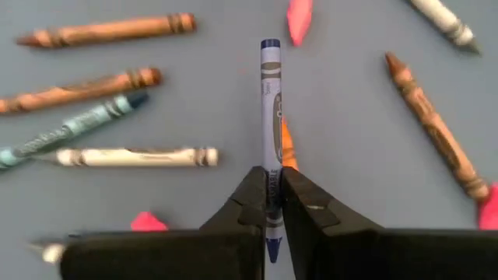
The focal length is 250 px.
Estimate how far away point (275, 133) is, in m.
0.101
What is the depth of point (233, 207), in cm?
7.0
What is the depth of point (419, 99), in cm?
13.4
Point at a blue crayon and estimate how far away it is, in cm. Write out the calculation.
Location: (270, 43)
Endpoints: (270, 39), (274, 262)
Apparent size = √((274 - 270)² + (262 - 39)²) = 223 px
Physical size ≈ 9.2 cm
Depth = focal length × physical size / apparent size = 250 × 9.2 / 223 = 10.3 cm
